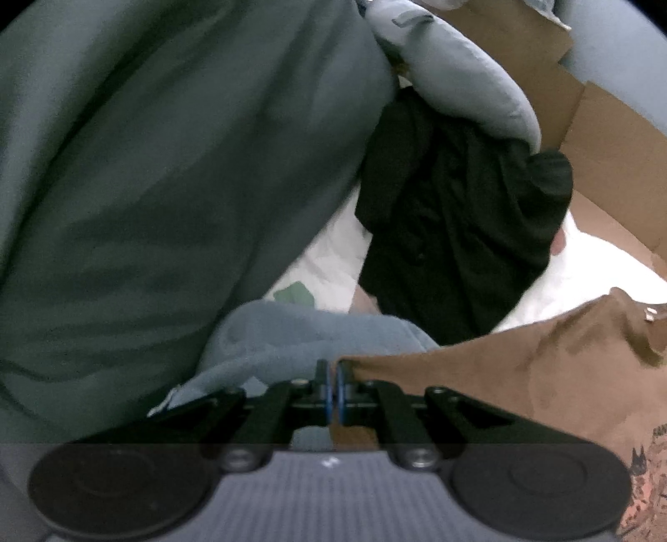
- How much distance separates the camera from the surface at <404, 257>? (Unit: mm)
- Around 286 millimeters.
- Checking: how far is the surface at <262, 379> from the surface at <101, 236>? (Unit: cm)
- Around 16.4 centimeters.
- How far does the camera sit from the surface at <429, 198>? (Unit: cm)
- Around 27.7 centimeters.
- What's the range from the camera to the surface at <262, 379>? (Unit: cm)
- Around 24.0 centimeters.
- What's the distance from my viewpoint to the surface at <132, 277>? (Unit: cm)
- Around 17.4 centimeters.
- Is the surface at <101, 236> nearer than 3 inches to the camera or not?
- No.
